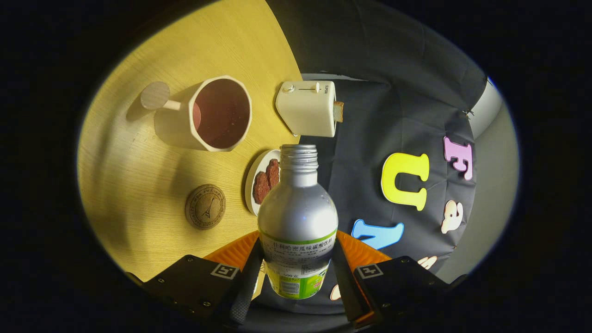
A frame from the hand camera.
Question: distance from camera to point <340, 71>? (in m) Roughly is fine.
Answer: 0.71m.

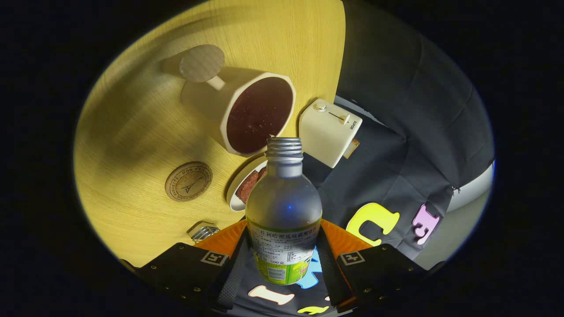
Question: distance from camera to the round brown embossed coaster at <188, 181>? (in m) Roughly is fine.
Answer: 0.18m.

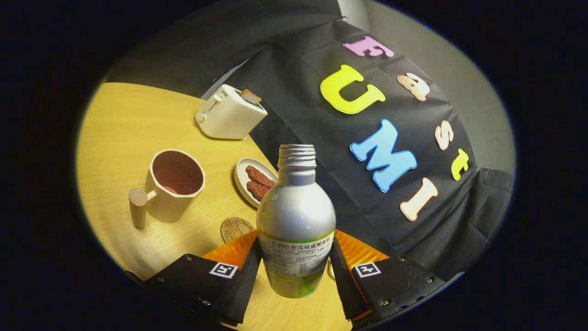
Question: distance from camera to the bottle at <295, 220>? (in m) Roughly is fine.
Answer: 0.09m.

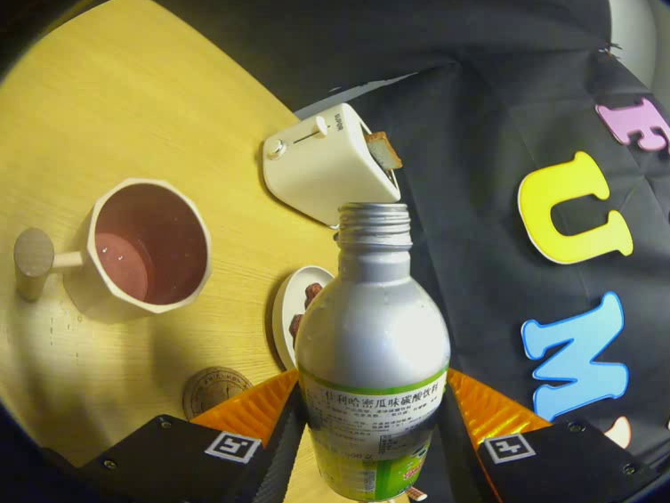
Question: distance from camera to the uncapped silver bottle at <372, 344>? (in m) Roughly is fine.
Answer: 0.09m.

